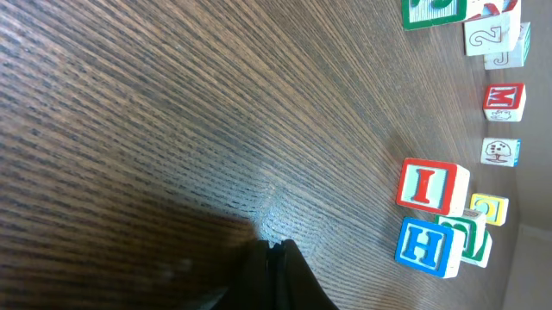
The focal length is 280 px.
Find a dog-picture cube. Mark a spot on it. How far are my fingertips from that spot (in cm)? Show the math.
Where the fingertips would meet: at (273, 254), depth: about 9.5 cm
Dog-picture cube: at (506, 95), depth: about 26.5 cm
Forward = object depth - fingertip depth = 26.5 - 9.5 = 17.0 cm
Right of the fingertips: about 22.2 cm
Down from the fingertips: about -9.2 cm
Straight-line distance = sqrt(forward^2 + right^2 + down^2) = sqrt(17.0^2 + 22.2^2 + (-9.2)^2) = 29.4 cm
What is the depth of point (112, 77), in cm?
6.1
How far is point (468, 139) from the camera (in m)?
0.268
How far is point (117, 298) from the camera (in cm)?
6.8
